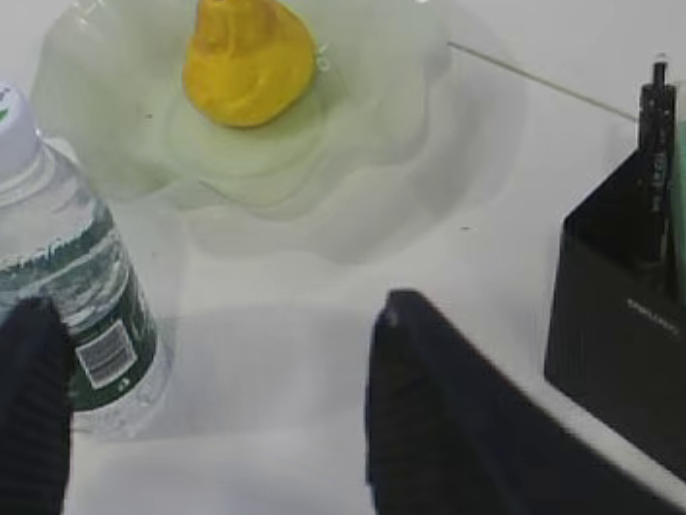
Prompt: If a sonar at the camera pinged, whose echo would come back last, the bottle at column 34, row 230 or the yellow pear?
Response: the yellow pear

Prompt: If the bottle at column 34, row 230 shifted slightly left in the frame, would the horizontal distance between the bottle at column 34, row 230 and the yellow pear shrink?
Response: no

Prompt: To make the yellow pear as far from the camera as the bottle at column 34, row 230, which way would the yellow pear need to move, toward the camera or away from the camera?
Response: toward the camera

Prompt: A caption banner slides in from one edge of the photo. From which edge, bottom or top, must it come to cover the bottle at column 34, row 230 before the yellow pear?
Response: bottom

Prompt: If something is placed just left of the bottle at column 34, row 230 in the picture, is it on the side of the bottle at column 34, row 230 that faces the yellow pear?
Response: no

